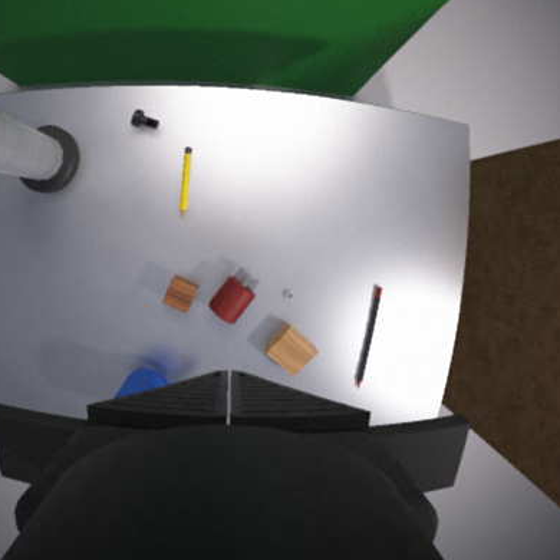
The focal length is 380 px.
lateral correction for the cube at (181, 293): left
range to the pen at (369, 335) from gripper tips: 385 millimetres
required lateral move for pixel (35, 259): left
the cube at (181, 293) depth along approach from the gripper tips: 301 millimetres
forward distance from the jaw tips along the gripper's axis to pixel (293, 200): 330 millimetres
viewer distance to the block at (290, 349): 450 millimetres
